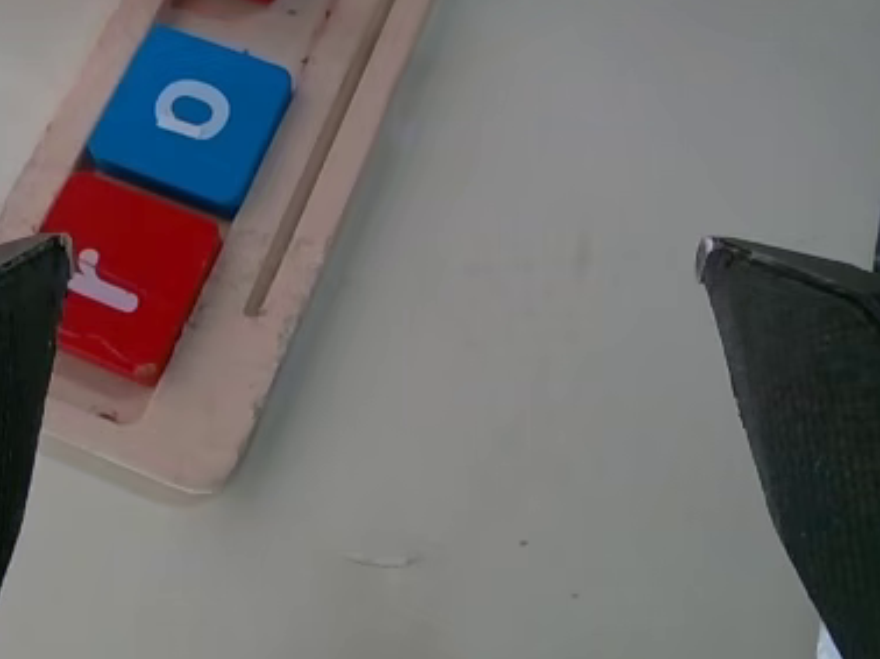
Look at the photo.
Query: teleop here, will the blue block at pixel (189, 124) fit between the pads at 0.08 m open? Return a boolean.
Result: true
